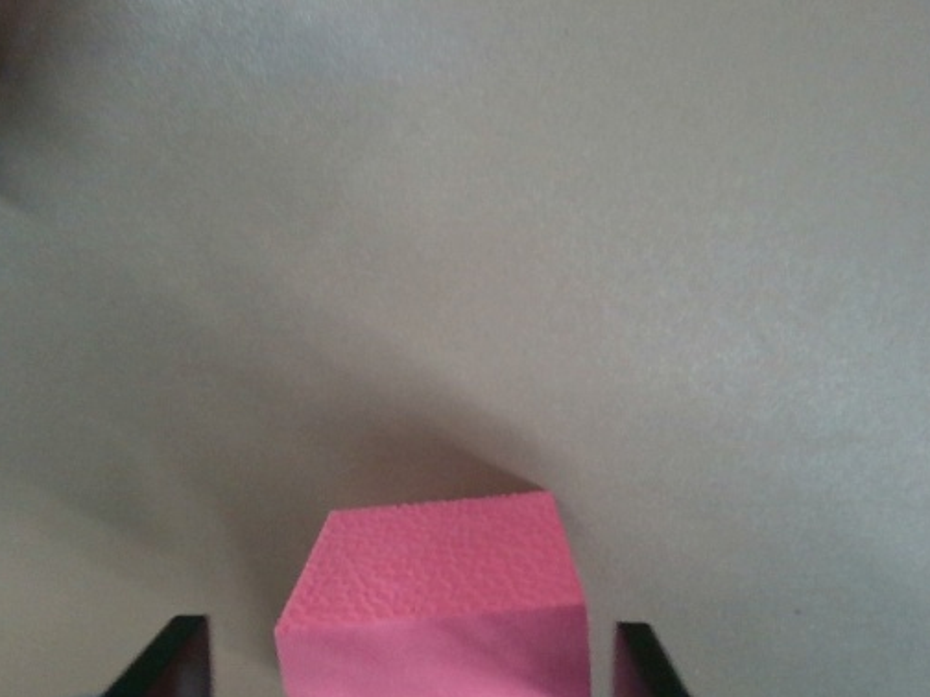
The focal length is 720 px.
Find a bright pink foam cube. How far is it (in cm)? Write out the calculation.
Location: (434, 626)
Endpoints: (283, 675), (587, 656)
Size in pixels = √((587 - 283)² + (675 - 656)²) = 305 px
Actual size ≈ 5.7 cm
Depth = focal length × actual size / size in pixels = 720 × 5.7 / 305 = 13.5 cm
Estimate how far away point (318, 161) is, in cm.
17.2
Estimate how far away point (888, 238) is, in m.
0.175
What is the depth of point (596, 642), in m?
0.199
